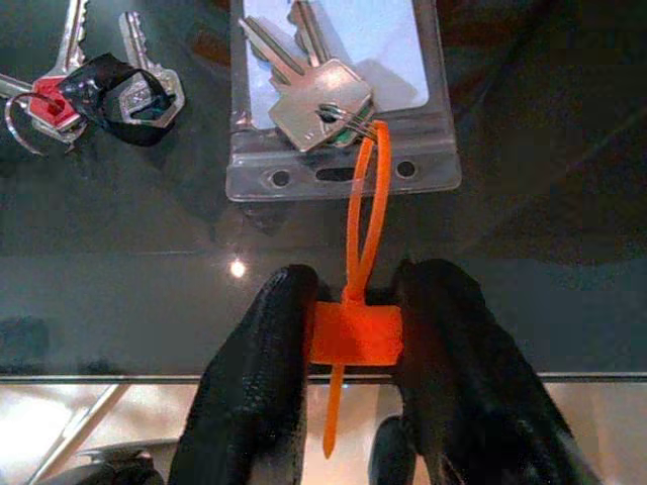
- Find the distance between the surface at <515, 96> and the camera. I need it in cm.
- 11.7 centimeters
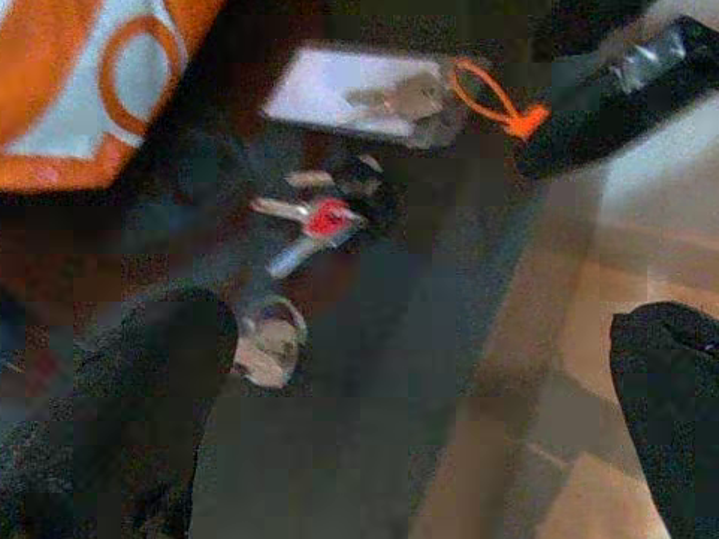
- Find the distance between the silver key at pixel <268, 344> and the camera. I need it in cm.
- 25.9 centimeters
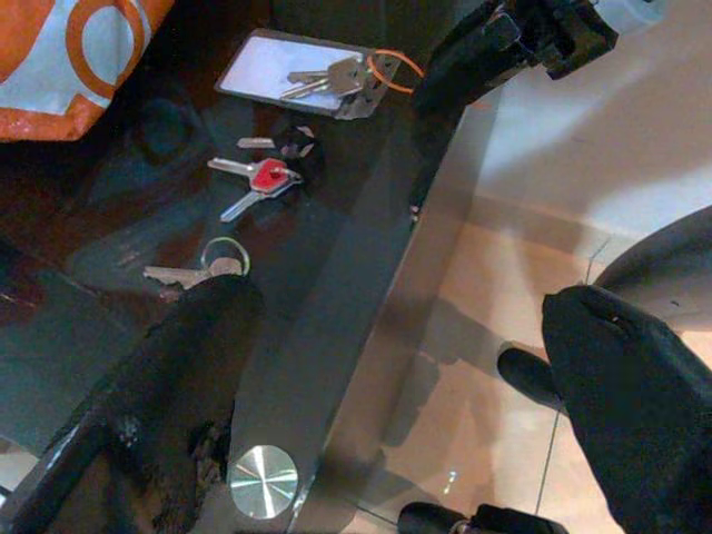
- Find the distance between the surface at <599, 404> and the camera. I need it in cm.
- 7.9 centimeters
